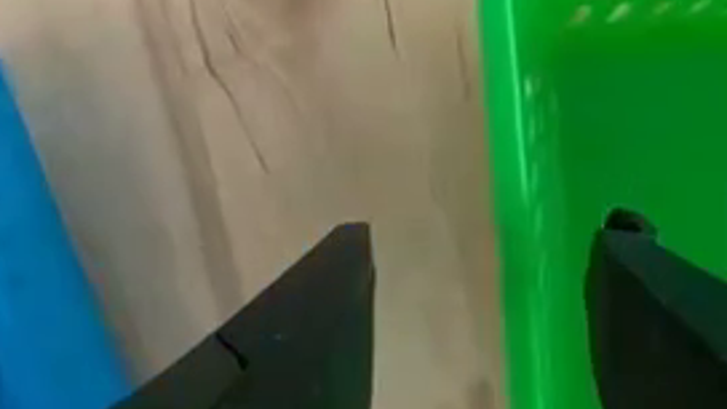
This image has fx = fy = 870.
What's the range from the camera to point [121, 276] in centimeters?
Answer: 18.2
Give the depth of point [461, 257] relative to the camera. Report lengths in centimeters.
Answer: 17.6
Can you tell how far point [466, 188] is from the camera in centimeters?
Answer: 17.4
I'd like to know the distance between point [466, 188] and point [570, 169]. Report lengths in centimeters.
Answer: 2.1
What's the spatial distance between point [461, 257] and point [522, 394] in centimeters?
Answer: 6.1
